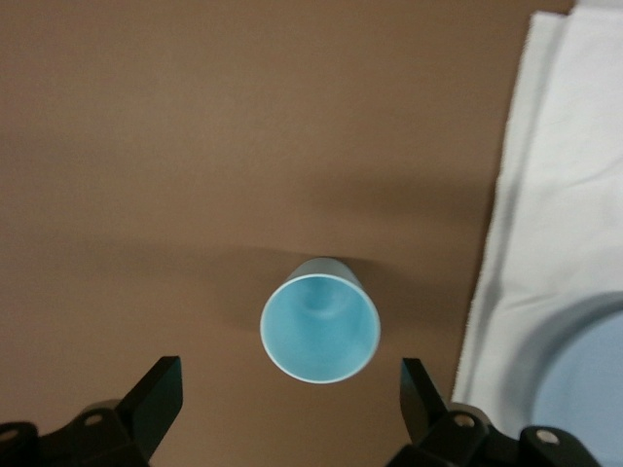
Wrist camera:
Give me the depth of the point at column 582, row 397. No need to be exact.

Somewhere near 32 centimeters.

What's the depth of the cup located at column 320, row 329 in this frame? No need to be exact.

32 centimeters or so.

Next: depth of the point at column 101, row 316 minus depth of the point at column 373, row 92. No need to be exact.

It's 5 centimeters farther away.

